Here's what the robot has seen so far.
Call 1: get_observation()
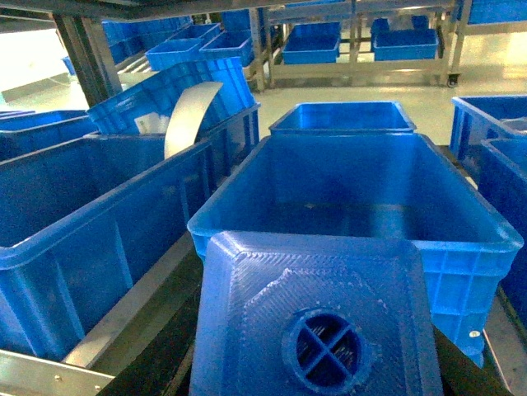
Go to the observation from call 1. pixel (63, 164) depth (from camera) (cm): 76.9
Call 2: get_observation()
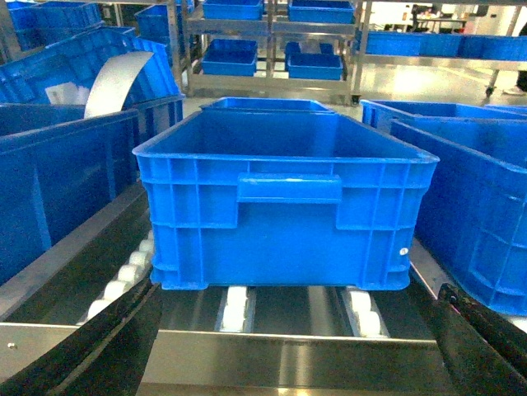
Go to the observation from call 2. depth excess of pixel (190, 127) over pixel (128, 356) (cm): 50.5
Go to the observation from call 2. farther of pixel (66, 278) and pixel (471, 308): pixel (66, 278)
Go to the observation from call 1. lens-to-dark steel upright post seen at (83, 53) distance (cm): 100.6
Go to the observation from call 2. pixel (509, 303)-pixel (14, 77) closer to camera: pixel (509, 303)
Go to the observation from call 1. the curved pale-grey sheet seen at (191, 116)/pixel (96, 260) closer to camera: pixel (96, 260)
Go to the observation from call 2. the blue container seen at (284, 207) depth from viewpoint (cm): 35.6
